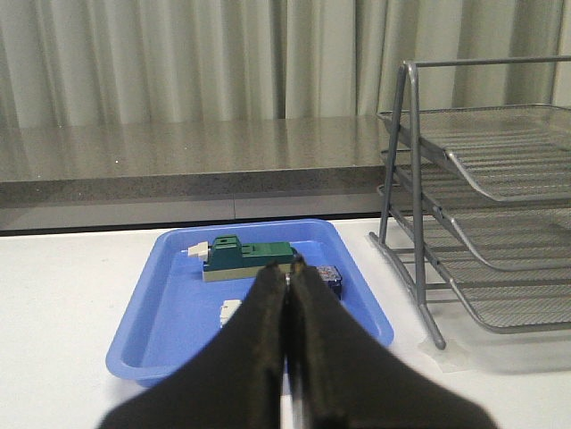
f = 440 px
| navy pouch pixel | not in frame |
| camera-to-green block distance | 56.8 centimeters |
